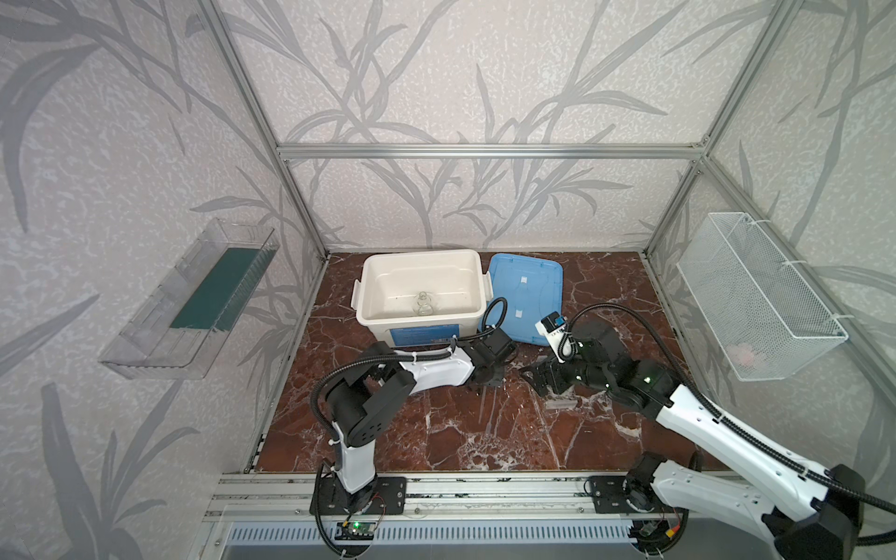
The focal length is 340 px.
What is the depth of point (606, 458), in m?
0.81
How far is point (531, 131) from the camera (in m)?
0.95
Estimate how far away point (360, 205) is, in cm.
112.9
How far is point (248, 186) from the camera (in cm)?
88.0
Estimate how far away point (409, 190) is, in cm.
109.4
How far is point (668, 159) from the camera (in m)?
1.01
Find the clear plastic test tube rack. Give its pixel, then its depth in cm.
(562, 401), 86.4 cm
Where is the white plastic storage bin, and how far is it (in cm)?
(402, 298), 109.8 cm
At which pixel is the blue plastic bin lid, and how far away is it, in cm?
(496, 316), 105.1 cm
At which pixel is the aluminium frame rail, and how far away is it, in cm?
(284, 151), 95.5 cm
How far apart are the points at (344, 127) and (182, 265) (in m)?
0.52
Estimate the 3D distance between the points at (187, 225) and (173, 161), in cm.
12.2
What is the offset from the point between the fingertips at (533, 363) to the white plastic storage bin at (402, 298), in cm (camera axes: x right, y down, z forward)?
-35.6, -12.5, 34.2
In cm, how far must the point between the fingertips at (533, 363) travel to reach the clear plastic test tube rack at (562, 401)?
18.7
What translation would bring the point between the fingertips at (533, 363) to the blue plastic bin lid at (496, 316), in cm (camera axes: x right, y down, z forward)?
-6.0, -7.3, 29.5
